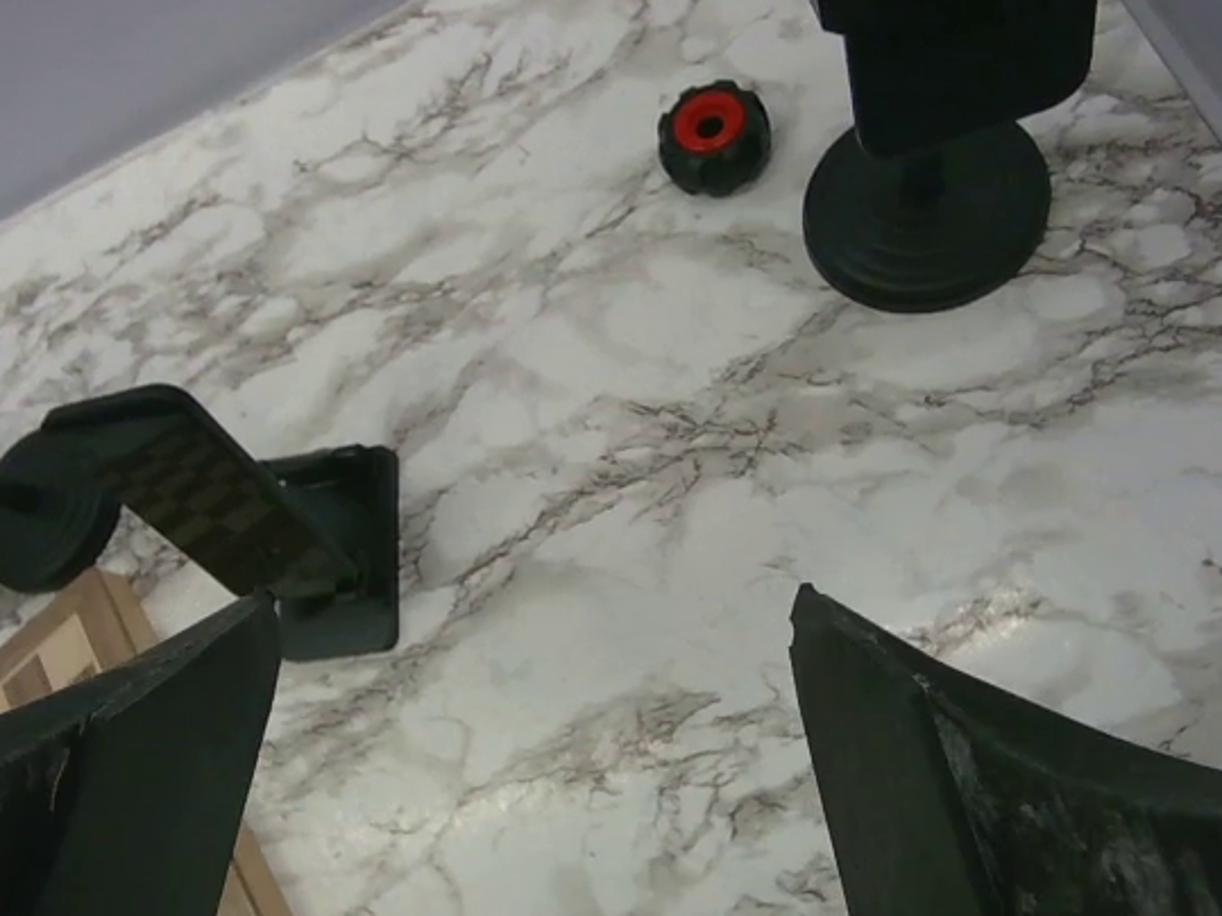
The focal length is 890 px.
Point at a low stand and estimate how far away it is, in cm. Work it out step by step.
Location: (921, 232)
Edge pixels: (806, 223), (1046, 216)
Span in the image = √((1046 − 806)² + (223 − 216)²) = 240 px
Physical span ≈ 10.8 cm
Distance = focal length × physical span / span in the image = 890 × 10.8 / 240 = 40.0 cm
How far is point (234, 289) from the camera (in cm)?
58.1
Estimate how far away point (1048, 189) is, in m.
0.406
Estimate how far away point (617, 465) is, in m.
0.453
